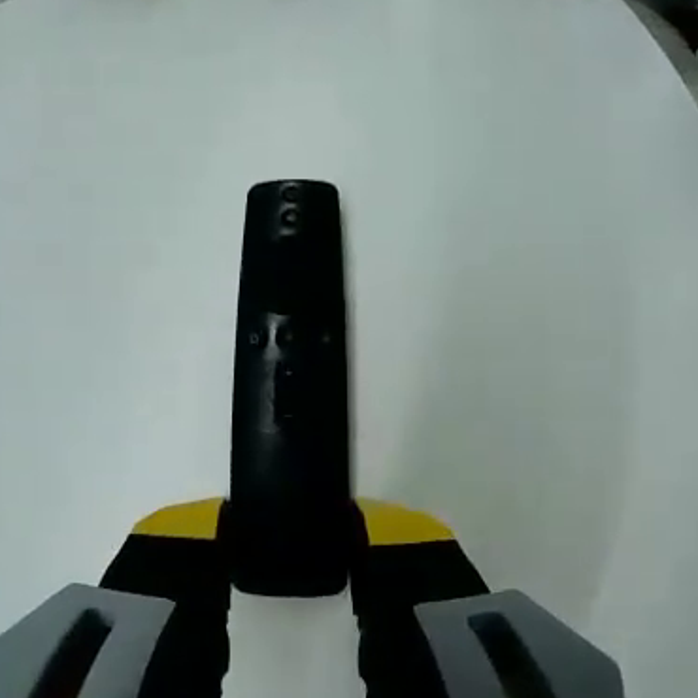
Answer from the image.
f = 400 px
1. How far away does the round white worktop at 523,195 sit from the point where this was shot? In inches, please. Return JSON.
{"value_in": 6.7}
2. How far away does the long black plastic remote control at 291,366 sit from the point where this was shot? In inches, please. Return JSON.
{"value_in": 4.7}
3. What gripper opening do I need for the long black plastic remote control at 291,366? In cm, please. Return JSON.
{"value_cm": 3.5}
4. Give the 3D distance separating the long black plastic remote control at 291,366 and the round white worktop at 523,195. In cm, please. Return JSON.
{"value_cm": 14.5}
